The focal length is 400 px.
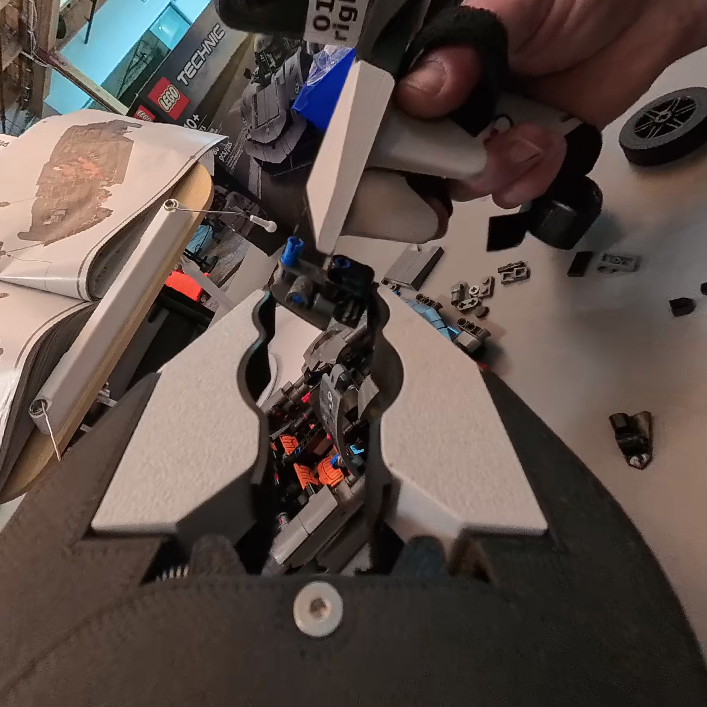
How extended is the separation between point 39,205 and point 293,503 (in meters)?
0.343

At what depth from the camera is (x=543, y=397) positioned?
22.0 centimetres

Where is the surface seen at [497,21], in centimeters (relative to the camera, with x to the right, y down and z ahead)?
(4.9, -11.3, 13.4)

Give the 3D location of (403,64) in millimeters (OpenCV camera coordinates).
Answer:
(17, -103, 138)

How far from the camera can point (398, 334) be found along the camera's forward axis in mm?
107

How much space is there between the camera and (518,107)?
18.0cm

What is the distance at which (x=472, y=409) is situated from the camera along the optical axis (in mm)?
86

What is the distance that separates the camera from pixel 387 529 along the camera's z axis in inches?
9.39

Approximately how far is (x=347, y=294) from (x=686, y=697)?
0.334 feet

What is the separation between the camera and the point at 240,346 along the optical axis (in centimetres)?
10.0

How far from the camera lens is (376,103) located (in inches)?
4.98

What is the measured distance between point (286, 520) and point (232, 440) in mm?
181

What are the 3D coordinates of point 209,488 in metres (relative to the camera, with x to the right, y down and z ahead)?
(-0.024, 0.023, 0.067)

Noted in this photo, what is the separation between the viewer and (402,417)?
3.27 inches

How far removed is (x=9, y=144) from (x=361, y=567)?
0.520m

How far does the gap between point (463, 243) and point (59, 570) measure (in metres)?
0.319

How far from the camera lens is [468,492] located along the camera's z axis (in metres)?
0.070
